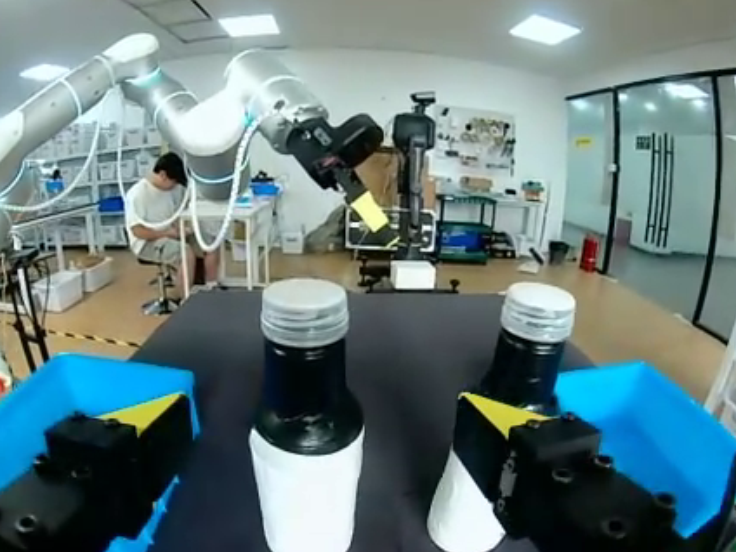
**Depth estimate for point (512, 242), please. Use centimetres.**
Approx. 436.7 centimetres

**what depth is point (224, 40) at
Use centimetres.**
Approx. 330.2 centimetres

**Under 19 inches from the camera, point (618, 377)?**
Yep

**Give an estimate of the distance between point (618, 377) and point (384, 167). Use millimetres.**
Approx. 3766 millimetres

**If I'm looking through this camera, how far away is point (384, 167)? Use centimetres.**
Approx. 387.1 centimetres

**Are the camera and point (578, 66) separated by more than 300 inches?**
Nope

